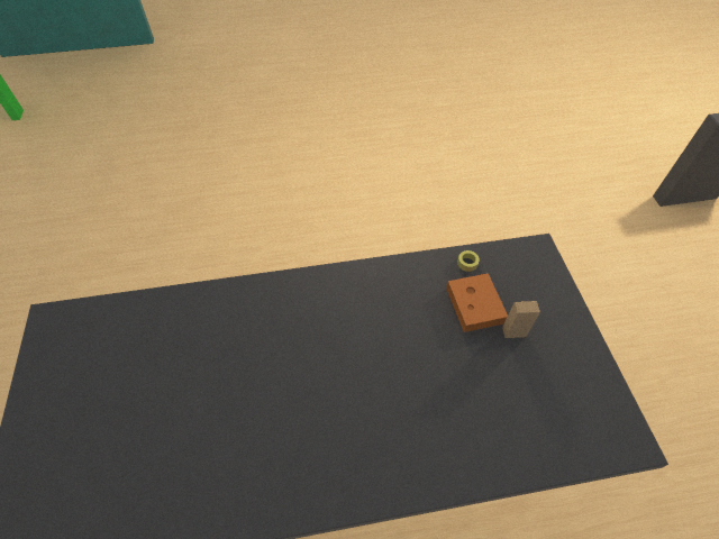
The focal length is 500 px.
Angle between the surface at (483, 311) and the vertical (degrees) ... 90°
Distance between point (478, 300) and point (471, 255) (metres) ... 0.137 m
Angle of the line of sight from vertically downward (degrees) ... 36°
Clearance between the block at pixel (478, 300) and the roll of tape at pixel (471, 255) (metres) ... 0.033 m
